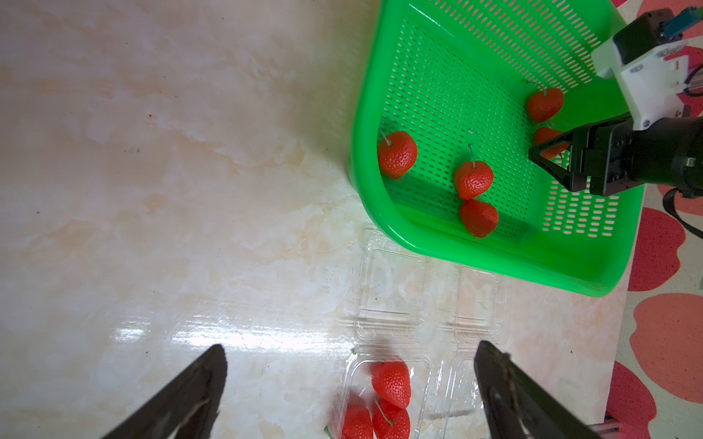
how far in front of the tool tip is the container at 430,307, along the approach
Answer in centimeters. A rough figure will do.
15 cm
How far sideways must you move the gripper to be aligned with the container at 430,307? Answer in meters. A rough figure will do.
0.10 m right
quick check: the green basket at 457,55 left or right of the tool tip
right
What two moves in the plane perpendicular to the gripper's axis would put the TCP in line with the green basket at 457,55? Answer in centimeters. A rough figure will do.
13 cm right, 11 cm up
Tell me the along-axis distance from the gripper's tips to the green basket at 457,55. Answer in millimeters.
271 mm
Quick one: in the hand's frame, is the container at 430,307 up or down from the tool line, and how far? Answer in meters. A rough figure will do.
0.14 m down
